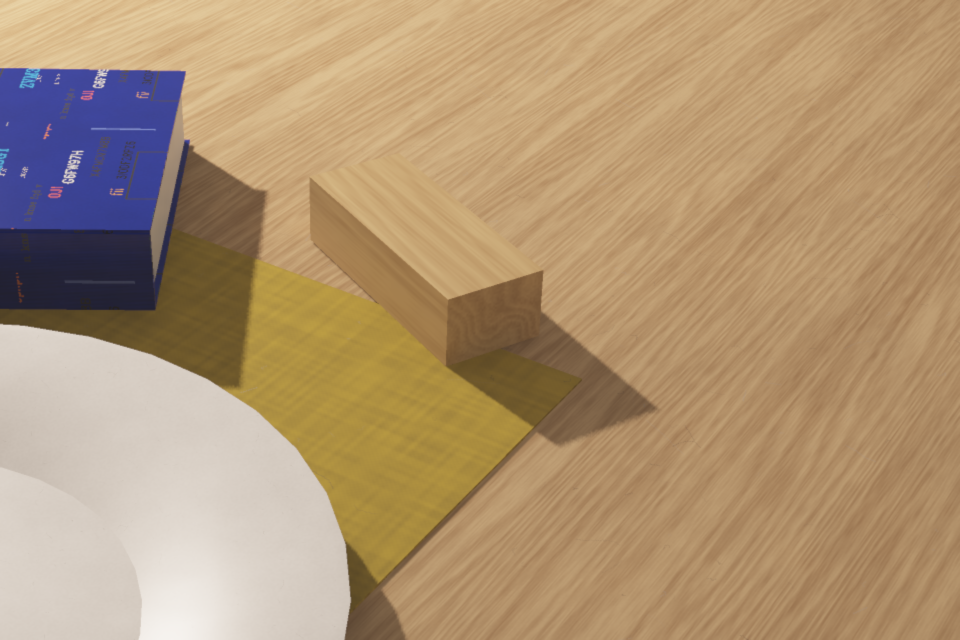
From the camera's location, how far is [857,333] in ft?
1.864

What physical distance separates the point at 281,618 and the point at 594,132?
308 millimetres

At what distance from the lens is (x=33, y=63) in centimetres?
71.4

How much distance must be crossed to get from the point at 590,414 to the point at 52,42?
0.329m

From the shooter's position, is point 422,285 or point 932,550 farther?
point 422,285

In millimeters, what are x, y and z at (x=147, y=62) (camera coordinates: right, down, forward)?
(-137, -106, 719)

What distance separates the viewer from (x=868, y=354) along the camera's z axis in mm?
558

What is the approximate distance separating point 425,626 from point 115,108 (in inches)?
10.07

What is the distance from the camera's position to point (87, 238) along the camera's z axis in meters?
0.546

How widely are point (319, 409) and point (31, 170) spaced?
5.40 inches

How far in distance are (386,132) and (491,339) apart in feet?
0.507

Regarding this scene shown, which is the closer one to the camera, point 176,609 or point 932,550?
point 176,609

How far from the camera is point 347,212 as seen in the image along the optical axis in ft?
1.876

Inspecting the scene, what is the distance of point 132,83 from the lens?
633mm

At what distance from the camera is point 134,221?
0.551 m

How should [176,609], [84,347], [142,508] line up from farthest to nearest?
[84,347] > [142,508] > [176,609]

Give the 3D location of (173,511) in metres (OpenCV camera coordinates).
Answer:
(-0.081, 0.051, 0.465)

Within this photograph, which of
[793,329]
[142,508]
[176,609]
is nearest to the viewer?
[176,609]

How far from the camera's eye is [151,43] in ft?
2.409

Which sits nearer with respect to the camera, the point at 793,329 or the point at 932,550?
the point at 932,550

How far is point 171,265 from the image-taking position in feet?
1.921

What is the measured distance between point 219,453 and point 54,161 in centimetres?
15.3

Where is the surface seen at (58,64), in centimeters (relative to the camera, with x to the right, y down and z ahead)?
(-17.2, -10.4, 71.4)
